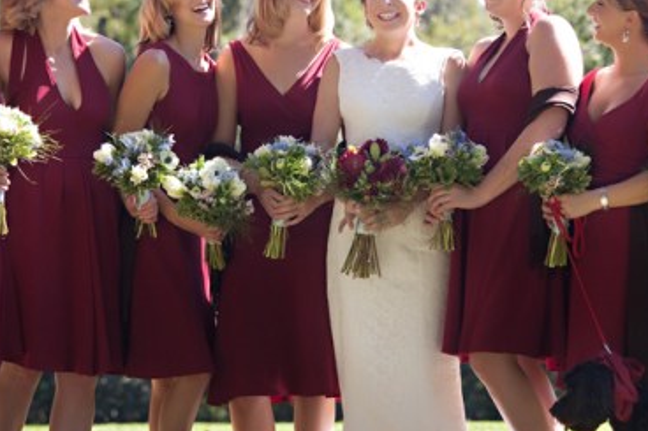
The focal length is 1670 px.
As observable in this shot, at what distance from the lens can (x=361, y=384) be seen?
26.5 feet

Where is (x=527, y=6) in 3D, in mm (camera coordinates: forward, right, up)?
(7912, 966, 995)

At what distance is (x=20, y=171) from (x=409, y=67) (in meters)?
1.92

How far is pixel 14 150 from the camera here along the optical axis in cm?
722

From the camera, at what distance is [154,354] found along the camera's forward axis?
26.3ft

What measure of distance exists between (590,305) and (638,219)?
17.9 inches

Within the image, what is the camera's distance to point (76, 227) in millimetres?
7924

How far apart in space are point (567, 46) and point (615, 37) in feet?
0.73

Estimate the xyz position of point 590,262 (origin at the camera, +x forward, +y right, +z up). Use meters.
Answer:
(7.63, 1.22, -0.22)

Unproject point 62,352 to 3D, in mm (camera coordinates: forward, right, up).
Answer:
(7862, -1225, -643)

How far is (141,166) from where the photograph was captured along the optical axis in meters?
7.64

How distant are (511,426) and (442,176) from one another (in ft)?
4.11

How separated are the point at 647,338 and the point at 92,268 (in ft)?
8.53

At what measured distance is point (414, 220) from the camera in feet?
26.2

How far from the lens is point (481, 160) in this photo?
24.9 feet

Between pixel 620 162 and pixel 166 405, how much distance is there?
2509 millimetres

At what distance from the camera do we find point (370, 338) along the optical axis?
8042mm

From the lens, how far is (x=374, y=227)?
7817 mm
